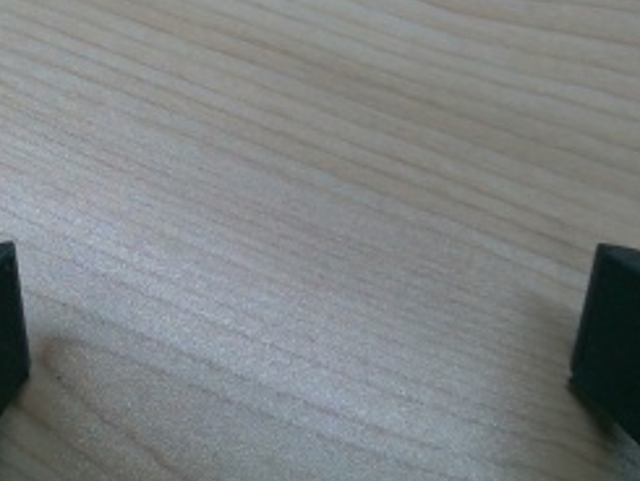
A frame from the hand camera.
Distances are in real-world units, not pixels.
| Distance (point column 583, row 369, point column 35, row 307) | 0.090 m |
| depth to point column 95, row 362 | 0.091 m |
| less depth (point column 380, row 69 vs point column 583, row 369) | point column 583, row 369 |
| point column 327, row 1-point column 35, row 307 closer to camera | point column 35, row 307 |
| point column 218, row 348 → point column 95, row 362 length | 0.020 m |
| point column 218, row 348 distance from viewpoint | 0.094 m |
